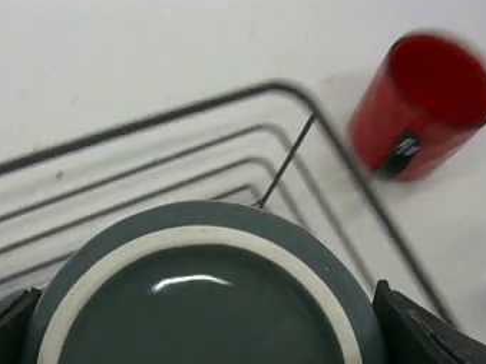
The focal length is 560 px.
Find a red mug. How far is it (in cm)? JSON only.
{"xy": [430, 98], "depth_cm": 44.9}
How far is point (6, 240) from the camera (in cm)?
37.9
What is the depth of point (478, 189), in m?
0.473
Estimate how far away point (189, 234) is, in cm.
11.9
